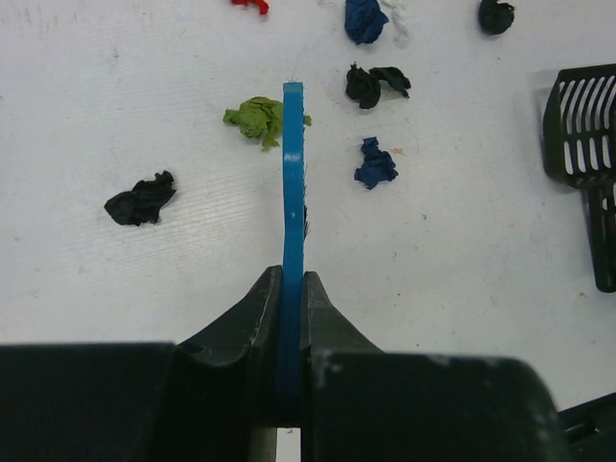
Which is the more distant of the spot at column 121, row 333 and the spot at column 591, row 339?
The spot at column 591, row 339.

What's the distance to the spot at column 56, row 320 from the camera position? Roughly is fine.
30 centimeters.

Distance from the spot at column 121, row 333 to the spot at column 89, row 247? Roughly is fine.
8 centimeters.

From the spot at column 372, row 200, how far is the spot at column 471, row 241? Roughly is fine.
11 centimeters.

The spot at column 471, row 241: less than 90 centimeters from camera?
Yes.

